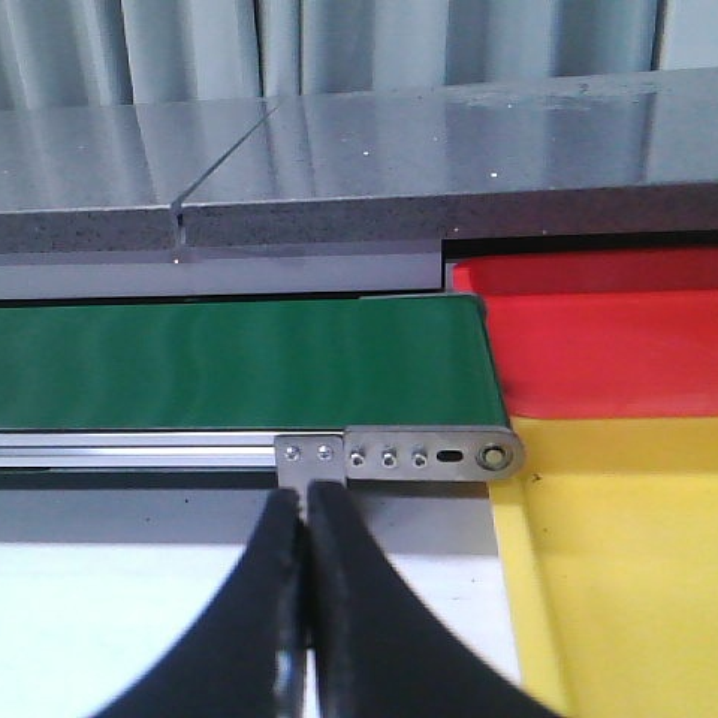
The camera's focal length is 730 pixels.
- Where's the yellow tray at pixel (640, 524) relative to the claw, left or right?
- right
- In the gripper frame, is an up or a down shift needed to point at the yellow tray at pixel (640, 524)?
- down
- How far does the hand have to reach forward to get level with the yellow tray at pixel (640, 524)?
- 21.3 cm
